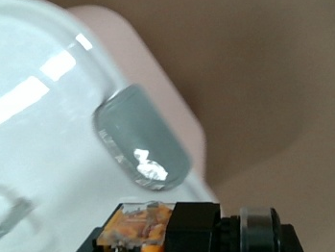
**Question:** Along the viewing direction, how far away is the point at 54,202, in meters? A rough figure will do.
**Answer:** Around 0.26 m.

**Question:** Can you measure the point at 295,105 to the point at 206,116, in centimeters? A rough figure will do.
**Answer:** It's about 9 cm.

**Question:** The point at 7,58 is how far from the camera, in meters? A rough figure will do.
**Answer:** That's 0.21 m.

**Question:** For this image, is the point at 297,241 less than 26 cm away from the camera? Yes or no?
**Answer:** Yes

